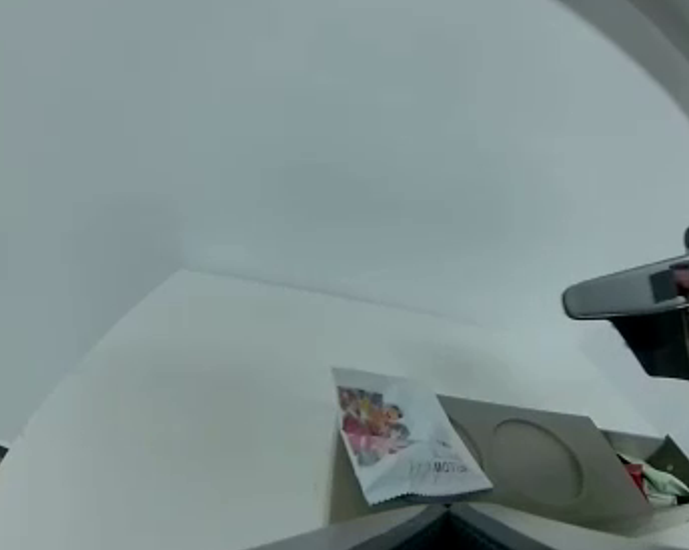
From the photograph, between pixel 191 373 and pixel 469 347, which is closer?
pixel 191 373

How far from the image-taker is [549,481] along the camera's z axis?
0.135m

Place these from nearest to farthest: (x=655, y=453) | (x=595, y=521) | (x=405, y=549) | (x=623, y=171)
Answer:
(x=405, y=549) < (x=595, y=521) < (x=655, y=453) < (x=623, y=171)

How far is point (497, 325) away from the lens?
52.5cm

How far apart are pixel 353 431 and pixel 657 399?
1.148 meters

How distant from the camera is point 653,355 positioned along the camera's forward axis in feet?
0.477

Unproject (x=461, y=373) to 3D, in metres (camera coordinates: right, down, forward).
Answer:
(0.151, 0.127, 0.362)

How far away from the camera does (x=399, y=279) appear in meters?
0.506

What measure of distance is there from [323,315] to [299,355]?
0.342 feet

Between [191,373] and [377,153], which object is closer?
[191,373]

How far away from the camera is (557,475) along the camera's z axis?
0.460 feet

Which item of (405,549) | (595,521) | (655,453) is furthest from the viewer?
(655,453)

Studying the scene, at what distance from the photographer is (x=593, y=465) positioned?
14.7cm

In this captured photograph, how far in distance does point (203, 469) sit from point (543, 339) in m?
0.622

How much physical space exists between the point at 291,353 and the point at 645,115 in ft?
2.316

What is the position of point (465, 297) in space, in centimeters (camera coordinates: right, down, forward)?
(21.1, 3.3, 50.9)

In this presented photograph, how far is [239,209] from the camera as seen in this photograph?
0.480m

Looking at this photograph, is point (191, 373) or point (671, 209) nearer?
point (191, 373)

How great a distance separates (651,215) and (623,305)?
53.7 centimetres

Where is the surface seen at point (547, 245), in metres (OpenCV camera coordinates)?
(0.352, -0.072, 0.469)

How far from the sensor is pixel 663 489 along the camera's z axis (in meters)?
0.143

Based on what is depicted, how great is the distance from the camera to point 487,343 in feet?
1.502

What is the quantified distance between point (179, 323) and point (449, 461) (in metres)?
0.337
